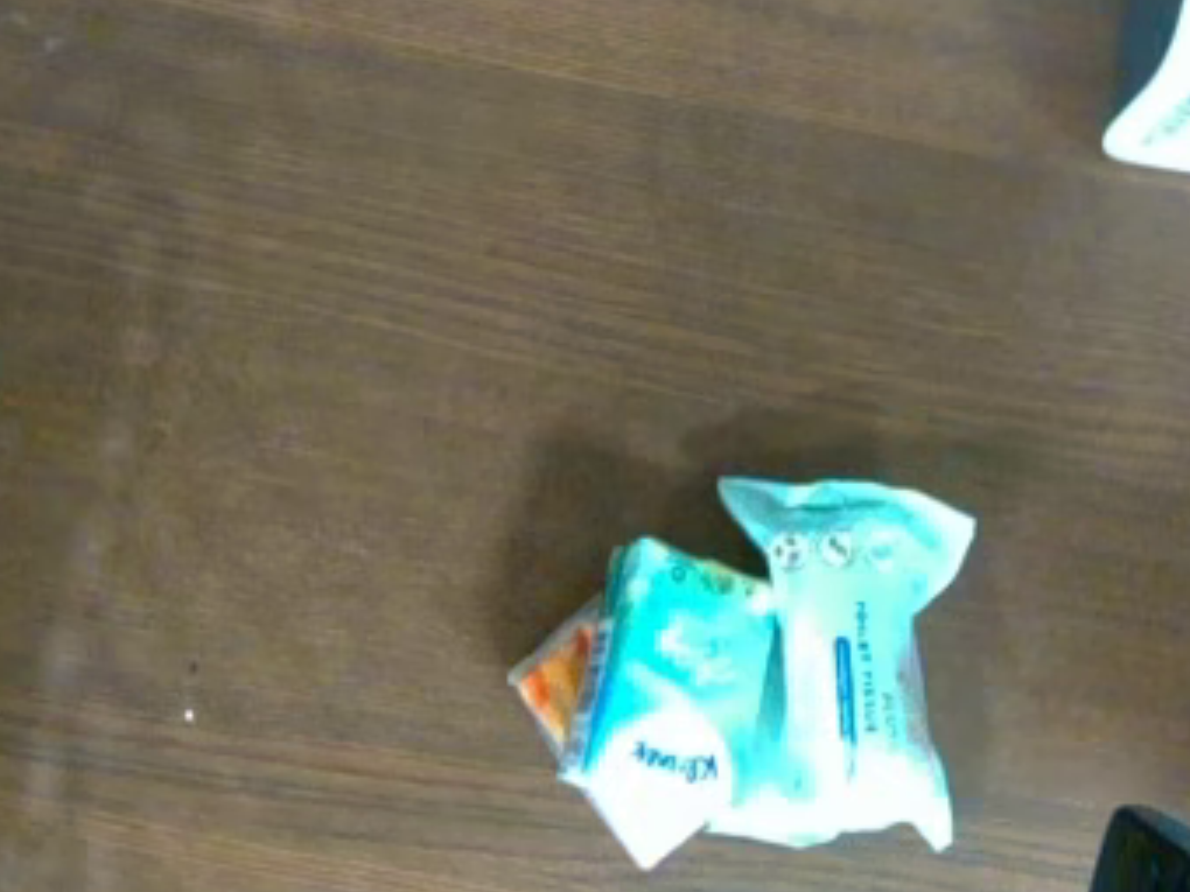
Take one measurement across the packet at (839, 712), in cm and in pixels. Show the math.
Actual size ~ 10.9 cm
Endpoints: (837, 835), (845, 485)
Size in pixels = sqrt((845 - 837)**2 + (835 - 485)**2) = 350 px
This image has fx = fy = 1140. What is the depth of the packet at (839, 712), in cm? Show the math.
Distance from the camera = focal length * actual size / size in pixels = 1140 * 10.9 / 350 = 35.5 cm
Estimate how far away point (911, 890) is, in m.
0.384
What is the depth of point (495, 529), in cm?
39.1
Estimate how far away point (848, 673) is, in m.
0.343
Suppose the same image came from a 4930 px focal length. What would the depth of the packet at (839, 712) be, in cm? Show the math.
Distance from the camera = focal length * actual size / size in pixels = 4930 * 10.9 / 350 = 153.5 cm
